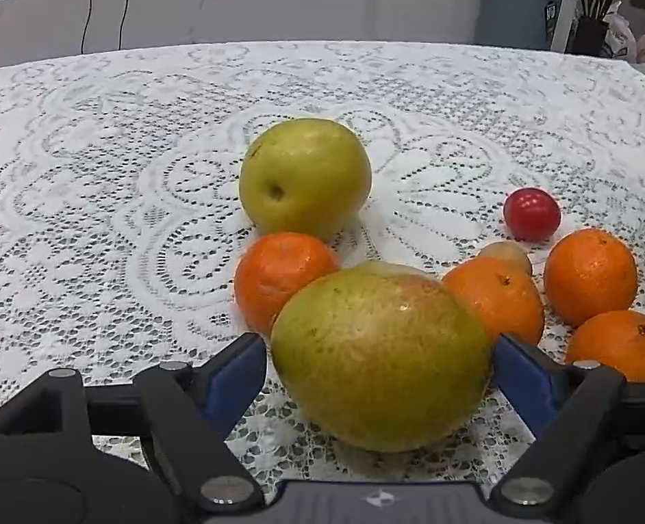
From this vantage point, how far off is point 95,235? approx. 25.1 cm
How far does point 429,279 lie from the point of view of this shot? approx. 14.7 cm
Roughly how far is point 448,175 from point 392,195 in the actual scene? approx. 4.5 cm
